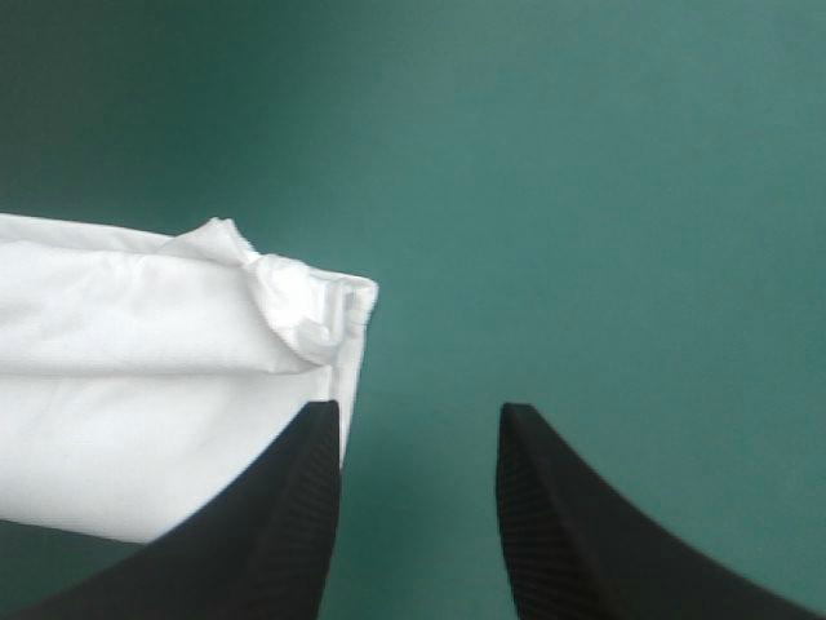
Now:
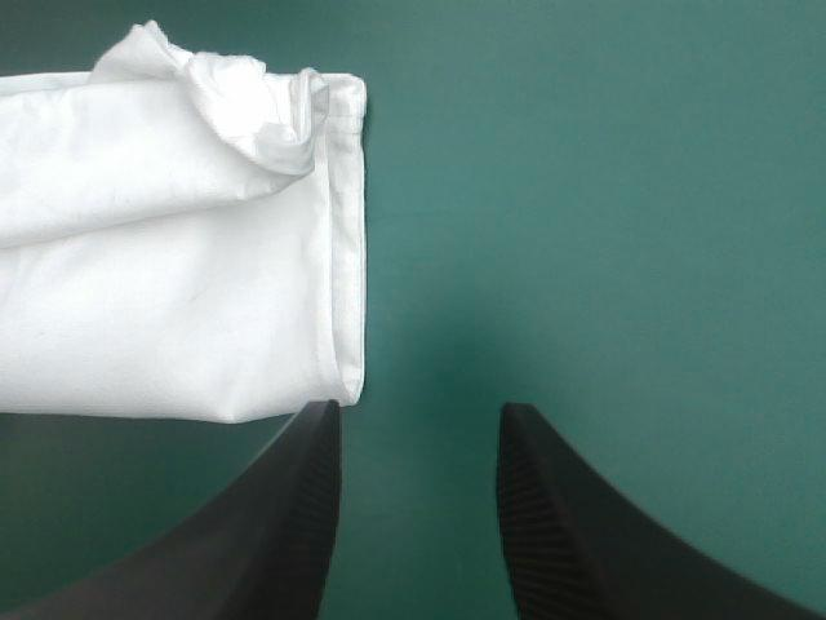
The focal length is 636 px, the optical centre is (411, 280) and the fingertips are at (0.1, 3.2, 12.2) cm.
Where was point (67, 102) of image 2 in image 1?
[141, 266]
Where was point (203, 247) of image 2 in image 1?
[220, 400]
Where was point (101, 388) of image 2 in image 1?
[104, 511]
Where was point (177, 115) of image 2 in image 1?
[231, 295]
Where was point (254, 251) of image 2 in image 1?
[261, 409]
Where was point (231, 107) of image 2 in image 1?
[283, 303]
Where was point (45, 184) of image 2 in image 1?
[105, 330]
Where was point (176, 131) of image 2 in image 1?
[228, 307]
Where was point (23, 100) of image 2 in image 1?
[103, 257]
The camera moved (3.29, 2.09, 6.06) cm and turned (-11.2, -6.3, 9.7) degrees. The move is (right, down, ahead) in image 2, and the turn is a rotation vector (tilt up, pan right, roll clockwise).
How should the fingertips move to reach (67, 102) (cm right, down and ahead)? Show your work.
Same point in image 1: (141, 266)
Lens distortion: small
Without the rotation = (141, 266) rotated by (11.2, 6.3, -9.7) degrees = (207, 182)
Disparity in x = 207 - 67 = 140 px
Pixels from centre = 207 - 411 = -204 px
Depth = (focal length * move right - pixels from centre * move ahead) / disparity = (636 * 3.29 - (-204) * 6.06) / 140 = (2092.44 - (-1236.24)) / 140 = 3328.68 / 140 = 23.8 cm
Right of the camera: about -12.7 cm
Down from the camera: about -6.6 cm
From the fingertips = (right, down, depth) - fingertips = (-12.7, -6.6, 23.8) - (0.1, 3.2, 12.2) = (-12.8, -9.8, 11.6) cm
Between the fingers? no
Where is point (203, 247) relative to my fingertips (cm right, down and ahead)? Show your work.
Same point in image 1: (220, 400)
Lens distortion: small
Without the rotation = (220, 400) rotated by (11.2, 6.3, -9.7) degrees = (309, 297)
Disparity in x = 309 - 203 = 106 px
Pixels from centre = 309 - 411 = -102 px
Depth = (focal length * move right - pixels from centre * move ahead) / disparity = (636 * 3.29 - (-102) * 6.06) / 106 = (2092.44 - (-618.12)) / 106 = 2710.56 / 106 = 25.6 cm
Right of the camera = (x - centre x) * depth / focal length = (203 - 411) * 25.6 / 636 = -8.4 cm
Down from the camera = (y - centre y) * depth / focal length = (247 - 280) * 25.6 / 636 = -1.3 cm
From the fingertips = (right, down, depth) - fingertips = (-8.4, -1.3, 25.6) - (0.1, 3.2, 12.2) = (-8.5, -4.5, 13.4) cm
Between the fingers? no
